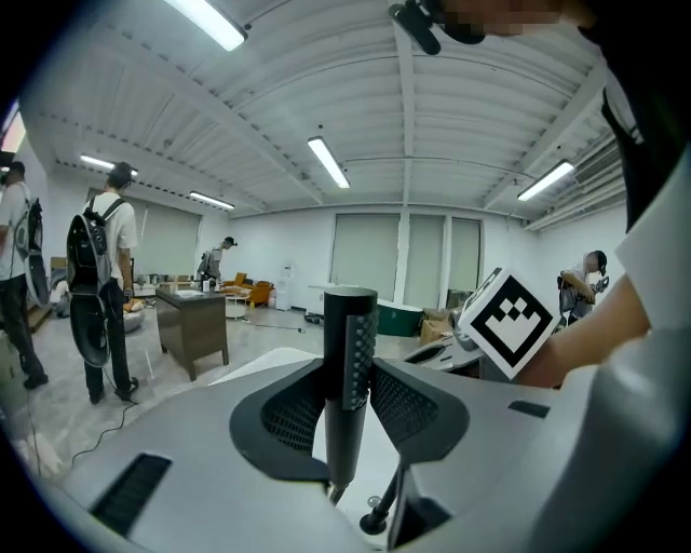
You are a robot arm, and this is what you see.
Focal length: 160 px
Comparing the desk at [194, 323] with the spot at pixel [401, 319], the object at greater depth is the spot at pixel [401, 319].
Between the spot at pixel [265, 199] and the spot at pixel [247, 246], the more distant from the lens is the spot at pixel [247, 246].
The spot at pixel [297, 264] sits 4.13 metres from the camera.
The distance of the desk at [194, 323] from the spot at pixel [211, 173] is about 3.26 metres.
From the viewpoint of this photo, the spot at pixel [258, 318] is 3.10 metres away.
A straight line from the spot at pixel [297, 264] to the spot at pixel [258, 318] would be 1.68 metres long.
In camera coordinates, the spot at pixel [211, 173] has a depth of 2.46 metres.
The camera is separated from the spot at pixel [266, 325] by 2.79 metres.
